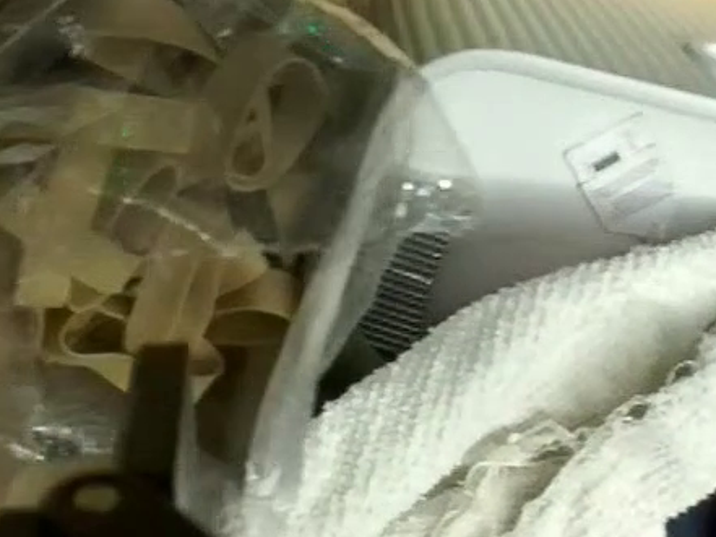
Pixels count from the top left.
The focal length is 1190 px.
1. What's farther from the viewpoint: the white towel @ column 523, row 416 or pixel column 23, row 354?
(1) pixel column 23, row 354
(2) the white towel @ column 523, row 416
(2) the white towel @ column 523, row 416
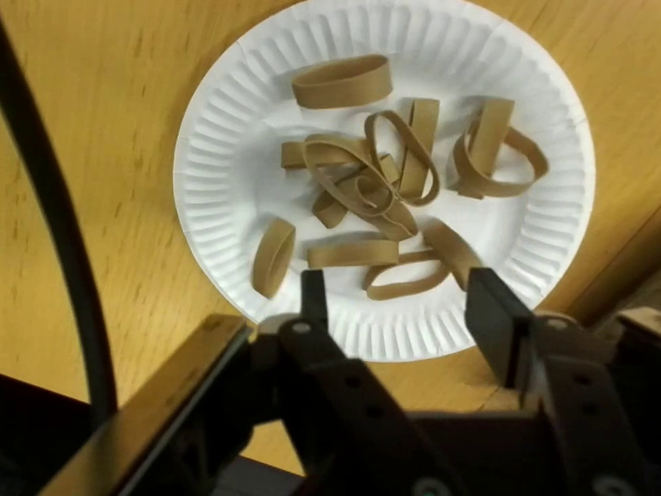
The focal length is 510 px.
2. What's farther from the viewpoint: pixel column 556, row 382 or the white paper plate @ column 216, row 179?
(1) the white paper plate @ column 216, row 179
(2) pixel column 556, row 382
(1) the white paper plate @ column 216, row 179
